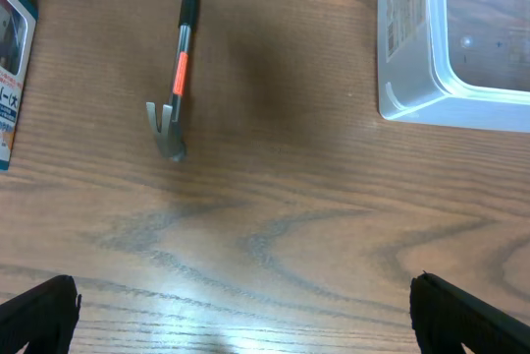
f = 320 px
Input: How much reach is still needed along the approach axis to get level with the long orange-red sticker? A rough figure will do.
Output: The gripper's remaining advance to be level with the long orange-red sticker is 7 inches.
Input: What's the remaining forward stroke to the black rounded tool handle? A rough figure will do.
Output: The along-axis distance from the fingertips to the black rounded tool handle works out to 8 inches.
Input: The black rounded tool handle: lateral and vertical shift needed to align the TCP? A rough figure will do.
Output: To center the black rounded tool handle on the tool axis, the gripper moves 2 inches to the left and 3 inches up.
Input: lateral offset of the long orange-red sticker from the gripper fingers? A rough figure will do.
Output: Compared with the fingertips, the long orange-red sticker sits off to the side by 2 inches to the left.
